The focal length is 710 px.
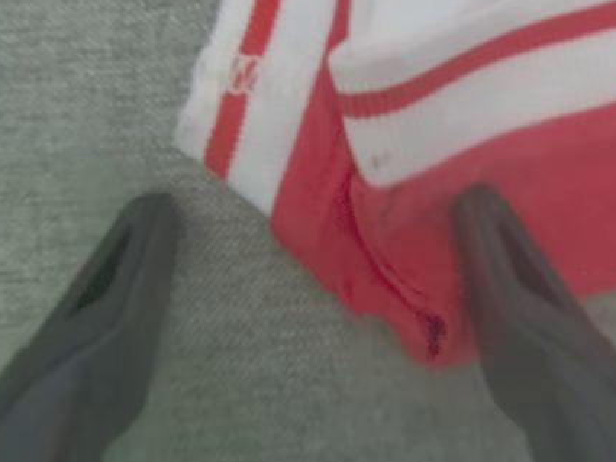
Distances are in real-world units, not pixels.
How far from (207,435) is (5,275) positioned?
35mm

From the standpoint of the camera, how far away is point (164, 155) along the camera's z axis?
0.332 ft

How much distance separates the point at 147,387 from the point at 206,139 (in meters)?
0.03

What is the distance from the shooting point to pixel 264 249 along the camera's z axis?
10.2 centimetres

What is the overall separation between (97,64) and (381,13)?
0.04 m

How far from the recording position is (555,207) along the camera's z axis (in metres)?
0.10

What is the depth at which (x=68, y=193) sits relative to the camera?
0.10 metres

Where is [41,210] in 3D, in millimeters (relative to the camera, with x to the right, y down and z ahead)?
(-36, -3, 101)

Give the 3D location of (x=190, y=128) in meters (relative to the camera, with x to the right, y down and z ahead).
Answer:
(-0.016, -0.015, 0.101)

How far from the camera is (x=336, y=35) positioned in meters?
0.10

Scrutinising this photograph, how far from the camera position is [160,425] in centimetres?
10.2

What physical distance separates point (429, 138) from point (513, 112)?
0.041 feet

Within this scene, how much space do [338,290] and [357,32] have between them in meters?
0.04

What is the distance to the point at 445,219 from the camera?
10.1 cm

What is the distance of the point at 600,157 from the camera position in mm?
101

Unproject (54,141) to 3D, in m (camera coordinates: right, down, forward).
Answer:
(-0.035, -0.013, 0.101)

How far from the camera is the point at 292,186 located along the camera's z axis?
0.332 feet

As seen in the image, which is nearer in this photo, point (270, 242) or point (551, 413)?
point (551, 413)

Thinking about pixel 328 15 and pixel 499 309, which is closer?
pixel 499 309

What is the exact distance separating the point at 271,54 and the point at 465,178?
0.03 m

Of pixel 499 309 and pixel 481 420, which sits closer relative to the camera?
pixel 499 309
